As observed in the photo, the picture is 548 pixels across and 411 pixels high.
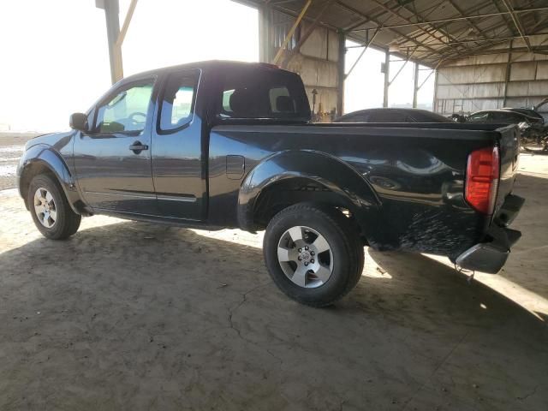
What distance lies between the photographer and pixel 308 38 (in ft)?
51.8

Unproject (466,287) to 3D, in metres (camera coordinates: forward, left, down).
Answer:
(3.28, -1.55, 0.66)

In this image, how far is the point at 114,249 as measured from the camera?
420cm

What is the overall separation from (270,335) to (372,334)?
0.65m

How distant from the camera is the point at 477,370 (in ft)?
7.29

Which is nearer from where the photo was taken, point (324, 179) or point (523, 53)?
point (324, 179)

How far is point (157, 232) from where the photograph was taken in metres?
4.80

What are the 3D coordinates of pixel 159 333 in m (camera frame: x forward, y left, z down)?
(2.60, 0.73, 0.82)

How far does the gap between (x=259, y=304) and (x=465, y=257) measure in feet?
4.74

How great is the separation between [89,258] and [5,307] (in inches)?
41.2

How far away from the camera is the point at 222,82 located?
3.35m

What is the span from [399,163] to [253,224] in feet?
4.04

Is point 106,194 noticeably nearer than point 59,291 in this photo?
No

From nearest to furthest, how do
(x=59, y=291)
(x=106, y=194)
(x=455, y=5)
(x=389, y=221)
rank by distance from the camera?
(x=389, y=221) < (x=59, y=291) < (x=106, y=194) < (x=455, y=5)

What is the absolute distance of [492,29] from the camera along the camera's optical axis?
2352 centimetres

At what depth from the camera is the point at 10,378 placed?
2.16 meters

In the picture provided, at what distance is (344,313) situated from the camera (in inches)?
113

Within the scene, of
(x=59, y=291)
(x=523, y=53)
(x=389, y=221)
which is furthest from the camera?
(x=523, y=53)

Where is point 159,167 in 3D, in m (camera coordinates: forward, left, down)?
(3.47, 0.98, -0.33)

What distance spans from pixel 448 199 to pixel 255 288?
5.36 feet

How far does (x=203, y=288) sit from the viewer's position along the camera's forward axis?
10.7 feet

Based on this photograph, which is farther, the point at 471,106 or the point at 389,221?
the point at 471,106

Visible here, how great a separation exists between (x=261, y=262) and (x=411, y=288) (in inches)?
53.5
